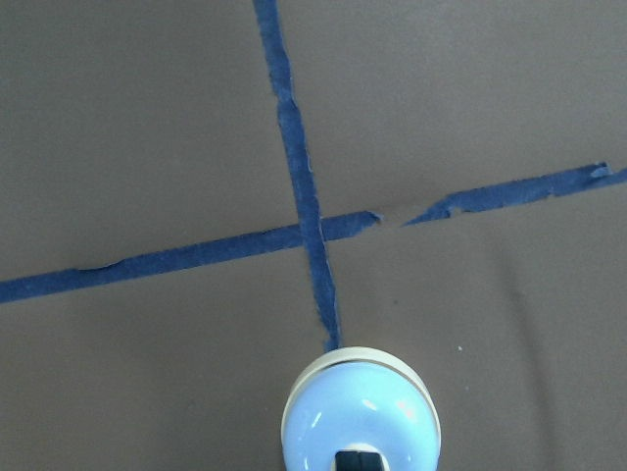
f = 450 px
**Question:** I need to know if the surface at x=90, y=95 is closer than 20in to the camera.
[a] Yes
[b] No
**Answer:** [a]

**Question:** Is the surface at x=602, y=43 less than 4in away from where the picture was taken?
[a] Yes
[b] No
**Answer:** [b]

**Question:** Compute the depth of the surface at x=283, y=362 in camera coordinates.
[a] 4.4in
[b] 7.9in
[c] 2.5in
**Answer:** [b]

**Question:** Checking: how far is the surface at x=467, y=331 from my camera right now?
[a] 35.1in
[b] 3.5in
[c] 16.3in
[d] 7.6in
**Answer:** [d]

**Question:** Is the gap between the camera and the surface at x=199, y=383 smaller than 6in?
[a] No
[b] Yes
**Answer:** [a]

